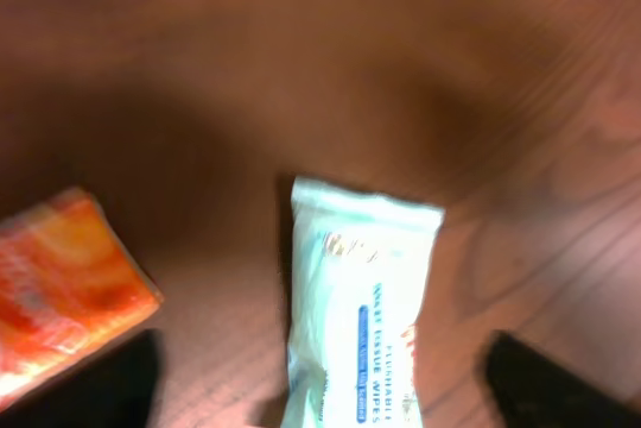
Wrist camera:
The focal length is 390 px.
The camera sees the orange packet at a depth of 5.3 inches.
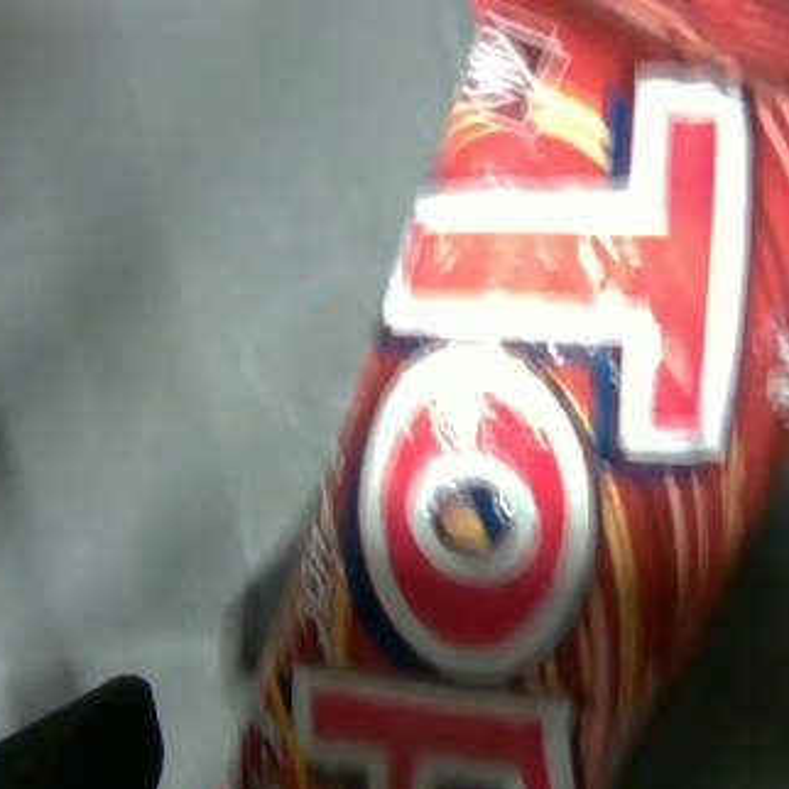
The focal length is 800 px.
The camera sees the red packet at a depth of 3.0 inches.
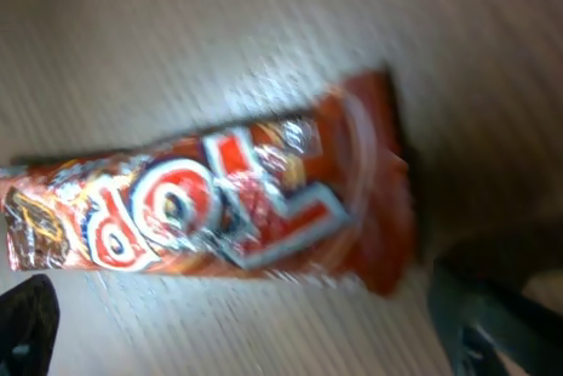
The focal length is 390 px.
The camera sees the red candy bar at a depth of 4.1 inches.
